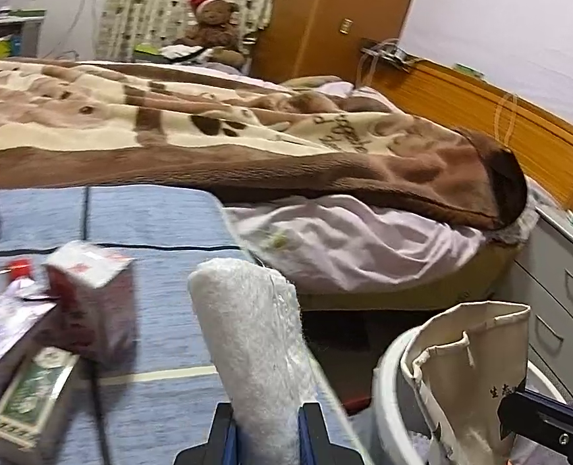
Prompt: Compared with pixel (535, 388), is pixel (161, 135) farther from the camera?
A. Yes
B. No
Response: A.

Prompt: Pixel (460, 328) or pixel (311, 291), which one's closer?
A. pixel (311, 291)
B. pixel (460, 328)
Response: B.

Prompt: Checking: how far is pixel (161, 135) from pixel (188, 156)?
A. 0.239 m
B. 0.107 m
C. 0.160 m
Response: C.

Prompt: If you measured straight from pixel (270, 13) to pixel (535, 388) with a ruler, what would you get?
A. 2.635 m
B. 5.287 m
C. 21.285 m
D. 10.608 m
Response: A.

